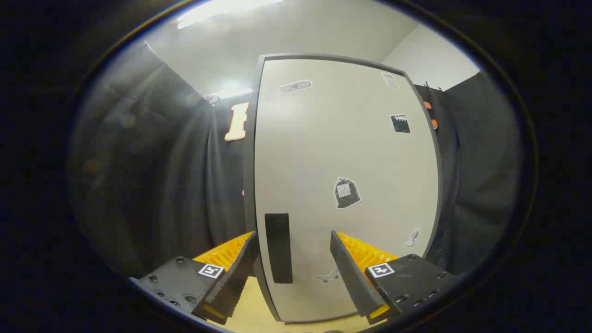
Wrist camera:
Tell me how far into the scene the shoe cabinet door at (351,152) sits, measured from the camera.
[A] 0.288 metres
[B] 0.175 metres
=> B
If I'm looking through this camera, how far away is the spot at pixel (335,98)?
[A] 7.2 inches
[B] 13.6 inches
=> A
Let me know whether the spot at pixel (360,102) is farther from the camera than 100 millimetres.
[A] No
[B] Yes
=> B
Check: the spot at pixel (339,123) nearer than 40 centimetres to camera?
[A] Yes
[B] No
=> A
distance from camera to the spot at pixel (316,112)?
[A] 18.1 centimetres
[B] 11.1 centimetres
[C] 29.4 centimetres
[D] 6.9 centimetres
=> A
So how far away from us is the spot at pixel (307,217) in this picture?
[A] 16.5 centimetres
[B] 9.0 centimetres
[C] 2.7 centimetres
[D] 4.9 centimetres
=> A
